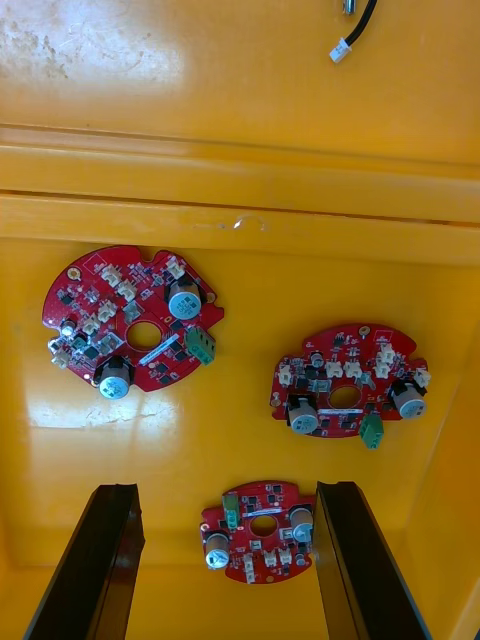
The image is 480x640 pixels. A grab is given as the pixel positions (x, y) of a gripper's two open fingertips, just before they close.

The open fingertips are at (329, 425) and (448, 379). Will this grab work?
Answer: Yes

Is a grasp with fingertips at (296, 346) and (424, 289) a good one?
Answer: No

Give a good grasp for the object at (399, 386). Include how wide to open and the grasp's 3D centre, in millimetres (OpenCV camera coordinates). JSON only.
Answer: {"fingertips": [[291, 329], [434, 353]], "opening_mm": 90, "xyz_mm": [79, 18, 229]}

